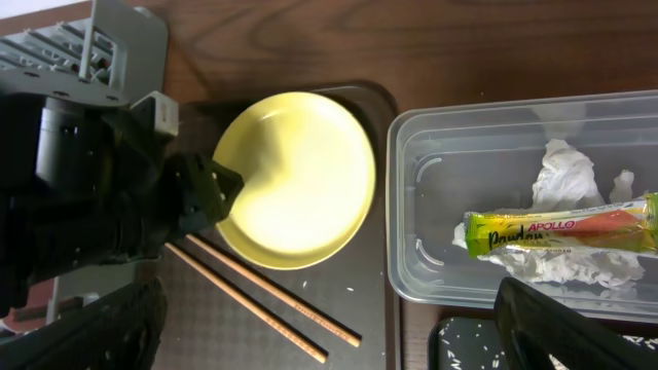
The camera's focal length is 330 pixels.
Input: So is the point at [561, 154] further from the camera than 400 mm, would you say? Reply YES or NO.
Output: NO.
Input: Which is the closer of the two, the point at [92, 91] or the point at [443, 148]? Reply in plain English.
Output: Comparing the point at [92, 91] with the point at [443, 148], the nearer to the camera is the point at [92, 91].
Input: Give me the depth of the point at [27, 324]. [millimeters] Reply in plain English.
Output: The point at [27, 324] appears at a camera distance of 312 mm.
Input: How far away from the viewer does the point at [33, 133] sit in millimeters? Reply in plain English.
Output: The z-distance from the camera to the point at [33, 133] is 171 mm.
